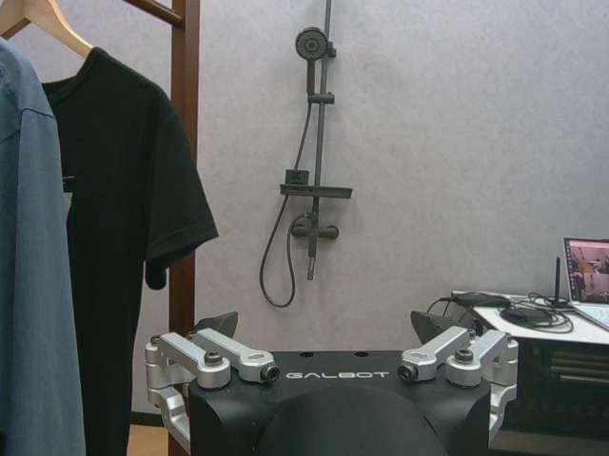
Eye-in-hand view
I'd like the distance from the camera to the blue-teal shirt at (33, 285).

31.1 centimeters.

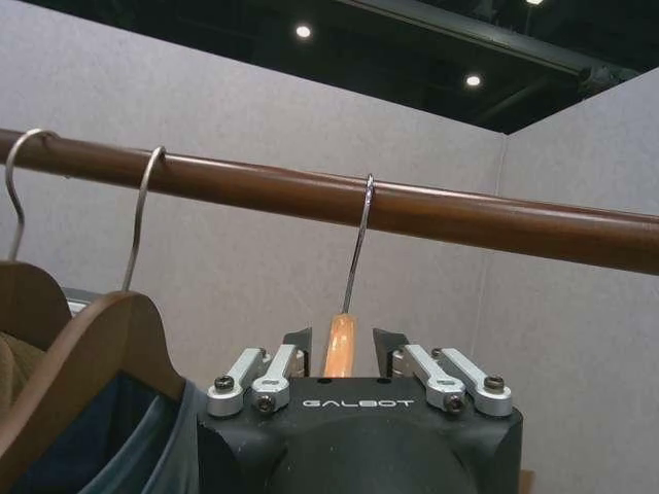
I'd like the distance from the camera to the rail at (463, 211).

16.9 centimeters.

